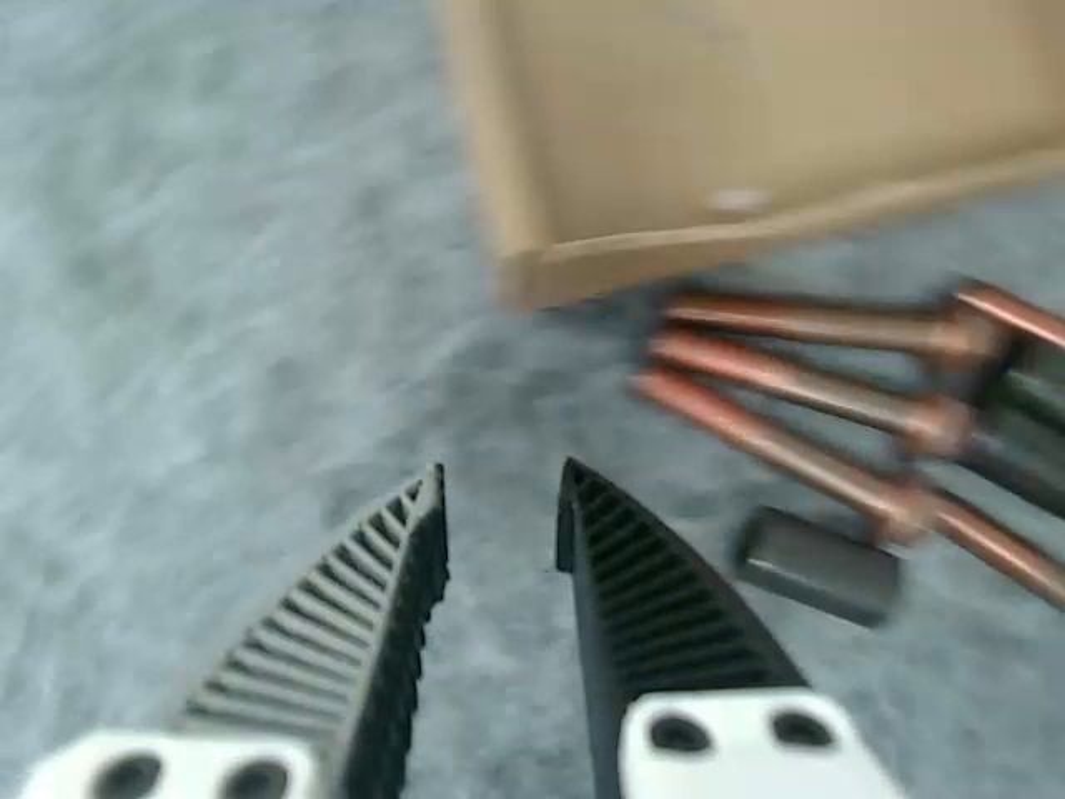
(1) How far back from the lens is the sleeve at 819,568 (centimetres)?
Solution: 16.4
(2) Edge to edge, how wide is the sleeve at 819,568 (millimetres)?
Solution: 17
